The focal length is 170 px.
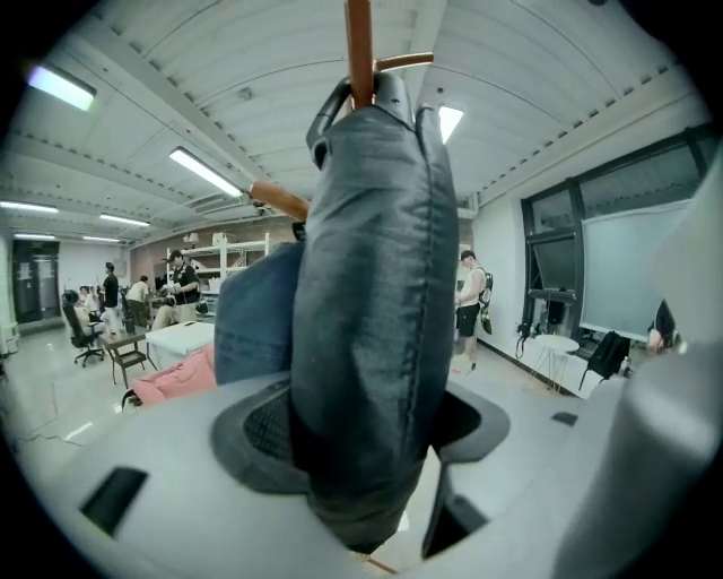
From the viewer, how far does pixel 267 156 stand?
1.610 m

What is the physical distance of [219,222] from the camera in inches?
107.86

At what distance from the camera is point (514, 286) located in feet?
6.818

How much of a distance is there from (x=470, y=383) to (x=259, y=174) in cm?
383.4

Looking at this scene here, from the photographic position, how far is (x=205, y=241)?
8.668 feet

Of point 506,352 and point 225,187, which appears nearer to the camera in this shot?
point 225,187

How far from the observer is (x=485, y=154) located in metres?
1.551

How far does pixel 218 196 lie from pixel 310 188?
149.1cm

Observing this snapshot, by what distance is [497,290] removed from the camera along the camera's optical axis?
2427mm

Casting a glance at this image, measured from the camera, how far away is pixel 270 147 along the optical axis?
57.57 inches

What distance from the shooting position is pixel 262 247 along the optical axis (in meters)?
2.552

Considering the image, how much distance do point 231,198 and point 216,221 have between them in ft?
3.314

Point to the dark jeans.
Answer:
[373, 317]

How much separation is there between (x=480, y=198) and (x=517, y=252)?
1.226 meters

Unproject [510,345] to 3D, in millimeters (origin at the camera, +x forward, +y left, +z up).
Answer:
(2098, -2335, -896)

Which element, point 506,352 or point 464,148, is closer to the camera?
point 464,148

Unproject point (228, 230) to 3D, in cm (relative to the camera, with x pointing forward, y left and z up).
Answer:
(277.3, 261.3, 115.3)
